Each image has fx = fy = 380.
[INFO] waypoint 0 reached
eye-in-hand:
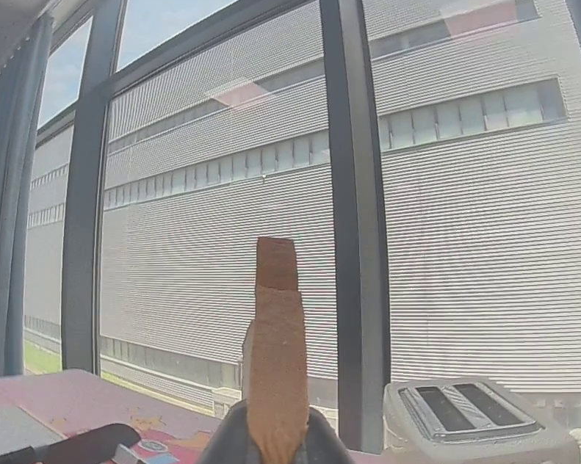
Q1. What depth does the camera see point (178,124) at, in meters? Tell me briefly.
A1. The camera is 1.48 meters from point (178,124).

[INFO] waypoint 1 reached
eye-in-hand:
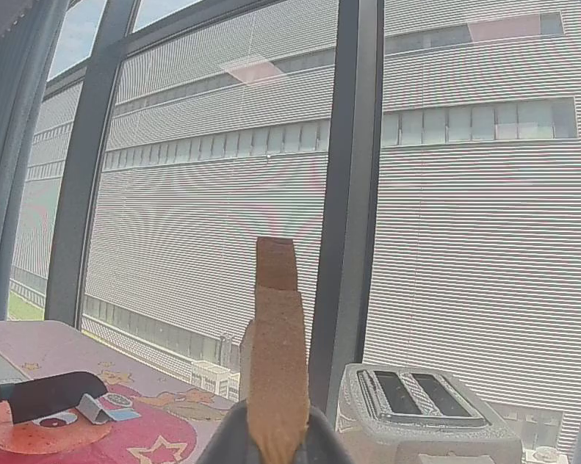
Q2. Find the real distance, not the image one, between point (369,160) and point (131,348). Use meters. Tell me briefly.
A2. Estimated: 1.20 meters.

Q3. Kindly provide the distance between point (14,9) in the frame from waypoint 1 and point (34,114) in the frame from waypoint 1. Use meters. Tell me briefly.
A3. 1.51 meters or so.

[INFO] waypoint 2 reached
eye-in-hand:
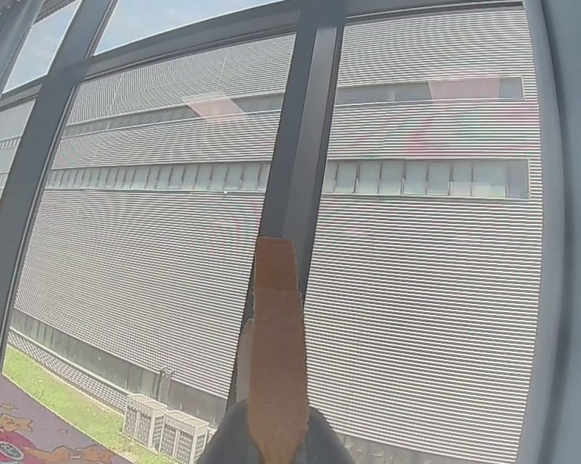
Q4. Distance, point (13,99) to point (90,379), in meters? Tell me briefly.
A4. roughly 1.92 meters

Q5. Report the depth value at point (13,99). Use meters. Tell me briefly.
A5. It's 2.00 meters away.

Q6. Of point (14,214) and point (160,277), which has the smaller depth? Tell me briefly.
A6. point (160,277)

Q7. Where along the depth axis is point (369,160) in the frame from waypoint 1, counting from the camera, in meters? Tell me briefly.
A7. Its depth is about 0.98 meters.

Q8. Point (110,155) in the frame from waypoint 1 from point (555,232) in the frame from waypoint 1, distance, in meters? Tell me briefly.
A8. Roughly 1.83 meters.

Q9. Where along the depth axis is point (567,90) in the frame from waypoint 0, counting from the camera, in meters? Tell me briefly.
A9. About 0.73 meters from the camera.

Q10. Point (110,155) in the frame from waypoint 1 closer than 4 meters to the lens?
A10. Yes.

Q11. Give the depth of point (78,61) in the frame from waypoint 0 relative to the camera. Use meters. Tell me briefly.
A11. Close to 2.11 meters.

